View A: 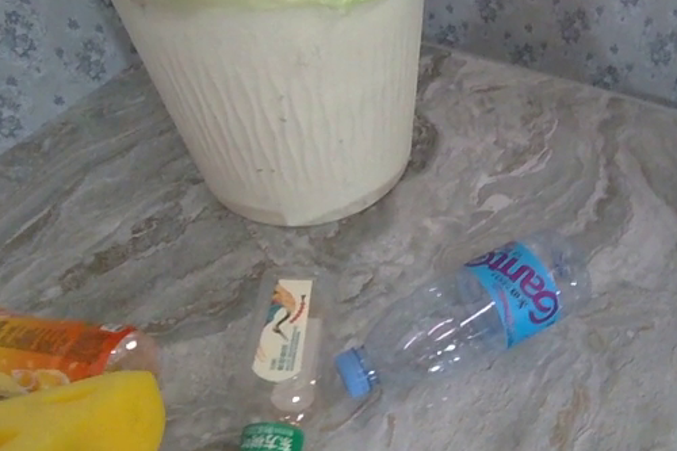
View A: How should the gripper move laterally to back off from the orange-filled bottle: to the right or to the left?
right
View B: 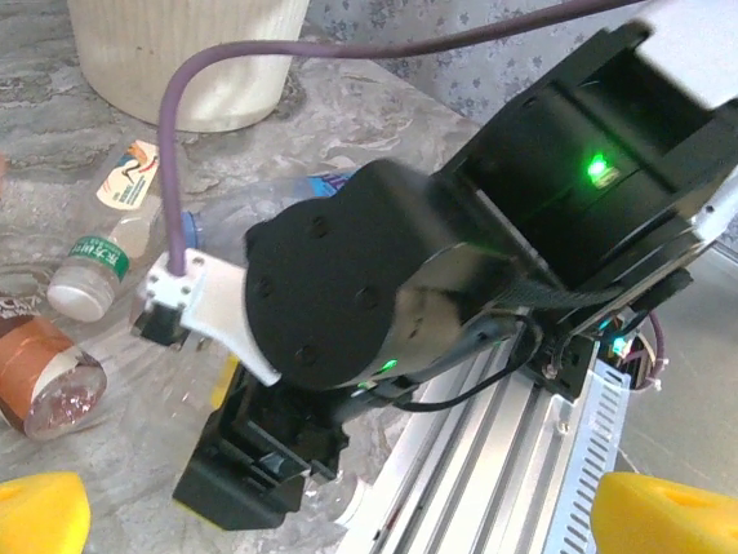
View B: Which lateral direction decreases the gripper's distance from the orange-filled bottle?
left
